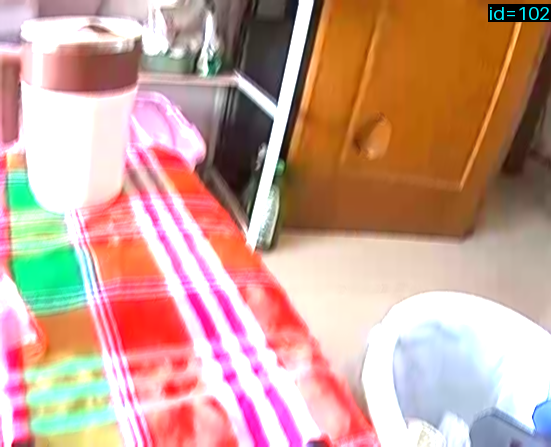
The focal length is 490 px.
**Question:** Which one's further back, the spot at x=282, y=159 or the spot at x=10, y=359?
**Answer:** The spot at x=282, y=159

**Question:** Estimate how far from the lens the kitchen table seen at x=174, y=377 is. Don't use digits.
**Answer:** Nine inches

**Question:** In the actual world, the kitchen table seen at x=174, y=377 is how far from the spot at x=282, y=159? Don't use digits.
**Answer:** Forty-four inches

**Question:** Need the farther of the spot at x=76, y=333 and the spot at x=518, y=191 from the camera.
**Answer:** The spot at x=518, y=191

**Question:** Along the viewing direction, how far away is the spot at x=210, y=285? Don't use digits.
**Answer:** Twelve inches

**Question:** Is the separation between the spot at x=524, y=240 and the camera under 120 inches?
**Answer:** Yes

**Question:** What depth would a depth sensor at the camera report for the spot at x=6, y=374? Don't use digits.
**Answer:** Eight inches

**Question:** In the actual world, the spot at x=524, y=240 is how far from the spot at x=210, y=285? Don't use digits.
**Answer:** Seventy-nine inches

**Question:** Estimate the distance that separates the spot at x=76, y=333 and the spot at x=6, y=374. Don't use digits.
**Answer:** Two inches

